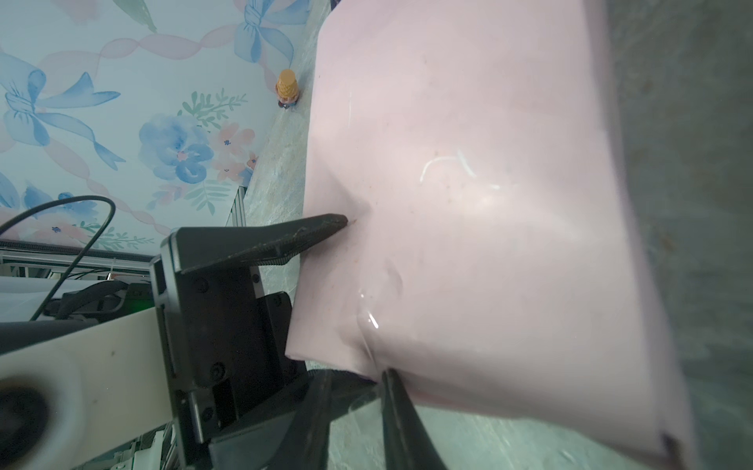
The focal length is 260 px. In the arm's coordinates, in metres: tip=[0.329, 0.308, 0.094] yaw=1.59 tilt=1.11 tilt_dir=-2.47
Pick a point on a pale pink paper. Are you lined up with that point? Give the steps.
Pale pink paper: pixel (487, 257)
Going straight down, the gripper lands at: (375, 381)
Error right in the picture ≈ 0.055 m
Error up in the picture ≈ 0.033 m
Picture right, in the arm's axes = (cos(yaw), sin(yaw)) = (cos(1.59), sin(1.59)) = (-0.019, 1.000)
Picture up, in the arm's axes = (-sin(yaw), cos(yaw)) = (-1.000, -0.019)
Move = error right · picture right + error up · picture up = 0.055 · (-0.019, 1.000) + 0.033 · (-1.000, -0.019) = (-0.034, 0.054) m
Goal = tip + move = (0.329, 0.308) + (-0.034, 0.054) = (0.295, 0.362) m
Length of the move = √((-0.034)² + 0.054²) = 0.064 m
Lined up (within 0.02 m)? 0.064 ≥ 0.02, so no
